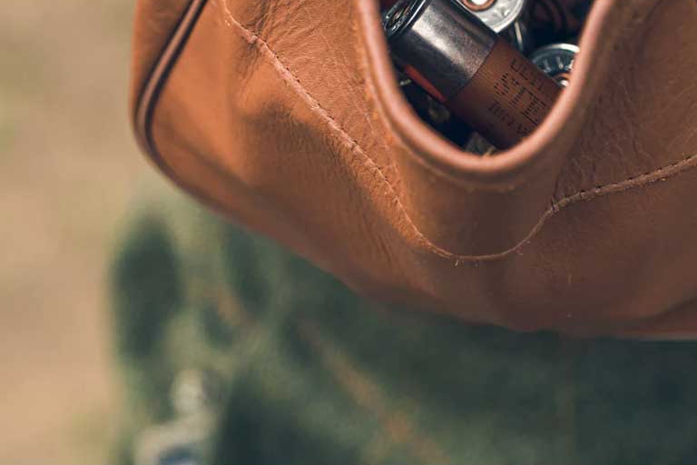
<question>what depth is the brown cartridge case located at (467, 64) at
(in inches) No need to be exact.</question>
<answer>Around 15 in.</answer>
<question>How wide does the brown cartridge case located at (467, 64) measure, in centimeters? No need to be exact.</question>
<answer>Around 2 cm across.</answer>
